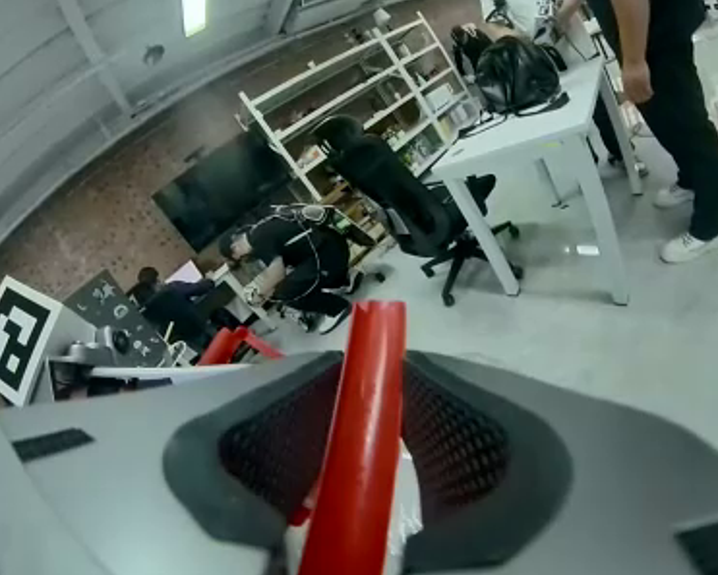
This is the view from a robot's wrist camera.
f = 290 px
Query: Could you estimate how far the spot at column 440, row 111 is from the camera in centimeters?
Result: 316
Query: Is the spot at column 184, row 210 less than 100 cm from the camera? Write 1 for yes and 0 for no.
Result: 0
Query: Ranking the spot at column 384, row 285 and the spot at column 525, row 223 by distance from the camera, which comes out farther?
Result: spot at column 384, row 285
